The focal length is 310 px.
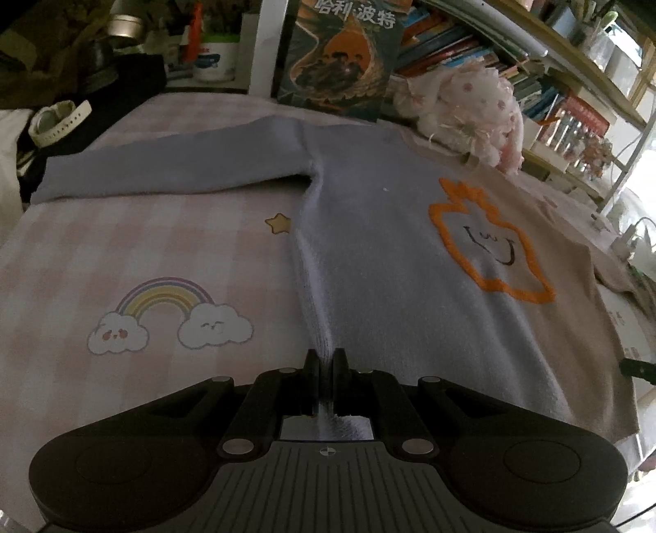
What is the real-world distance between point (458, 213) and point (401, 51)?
38.7 centimetres

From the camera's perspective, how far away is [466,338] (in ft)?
0.625

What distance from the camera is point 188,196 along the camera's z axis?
0.237 metres

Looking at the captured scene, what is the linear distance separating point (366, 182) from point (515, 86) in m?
0.526

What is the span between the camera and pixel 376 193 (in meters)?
0.285

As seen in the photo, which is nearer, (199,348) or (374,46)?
(199,348)

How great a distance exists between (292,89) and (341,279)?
37.1 cm

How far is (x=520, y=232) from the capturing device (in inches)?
12.49

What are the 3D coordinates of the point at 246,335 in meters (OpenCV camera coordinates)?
(-0.048, 0.030, 0.171)

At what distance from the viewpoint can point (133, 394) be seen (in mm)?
131

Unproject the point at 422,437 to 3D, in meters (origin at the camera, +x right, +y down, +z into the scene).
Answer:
(0.021, 0.035, 0.061)

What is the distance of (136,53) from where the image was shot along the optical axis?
0.354 m

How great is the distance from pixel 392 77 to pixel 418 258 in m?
0.406

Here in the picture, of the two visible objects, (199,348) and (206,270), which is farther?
(206,270)

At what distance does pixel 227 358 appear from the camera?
0.523 feet

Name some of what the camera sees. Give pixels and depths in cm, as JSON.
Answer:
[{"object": "sweater", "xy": [390, 254], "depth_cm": 23.0}, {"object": "bed", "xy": [135, 246], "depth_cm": 19.1}]

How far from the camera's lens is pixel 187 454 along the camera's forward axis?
0.174 ft

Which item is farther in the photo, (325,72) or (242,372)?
(325,72)
